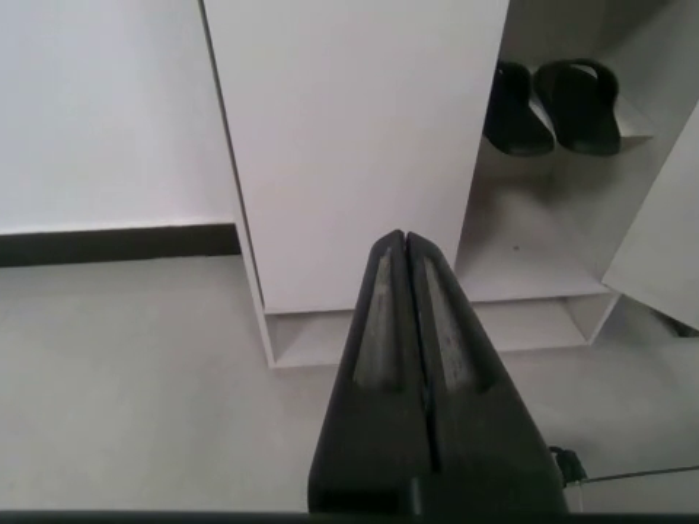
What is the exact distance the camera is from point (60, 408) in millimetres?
620

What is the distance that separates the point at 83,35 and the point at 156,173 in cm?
20.0

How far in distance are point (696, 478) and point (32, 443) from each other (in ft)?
2.664

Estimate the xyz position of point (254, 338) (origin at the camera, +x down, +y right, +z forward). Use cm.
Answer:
(11.2, -13.9, 70.1)

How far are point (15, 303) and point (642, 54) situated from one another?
0.916m

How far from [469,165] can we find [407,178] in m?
0.065

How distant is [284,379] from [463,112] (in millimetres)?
416

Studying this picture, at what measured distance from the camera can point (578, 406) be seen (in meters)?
0.629

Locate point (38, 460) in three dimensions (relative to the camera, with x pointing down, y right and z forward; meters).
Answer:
(0.237, -0.370, 0.573)

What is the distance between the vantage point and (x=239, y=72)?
0.391 m

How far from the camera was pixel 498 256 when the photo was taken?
65.0cm

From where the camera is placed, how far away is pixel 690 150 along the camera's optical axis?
1.560ft

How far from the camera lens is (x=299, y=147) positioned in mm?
443

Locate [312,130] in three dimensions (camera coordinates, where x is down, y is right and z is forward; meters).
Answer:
(-0.119, -0.033, 0.434)

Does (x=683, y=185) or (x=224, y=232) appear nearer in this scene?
(x=683, y=185)

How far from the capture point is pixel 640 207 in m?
0.534

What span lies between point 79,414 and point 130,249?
11.10 inches

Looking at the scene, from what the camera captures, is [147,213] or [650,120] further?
[147,213]

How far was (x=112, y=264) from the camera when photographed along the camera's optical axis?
0.786 m

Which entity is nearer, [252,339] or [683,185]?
[683,185]

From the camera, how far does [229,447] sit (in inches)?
23.18
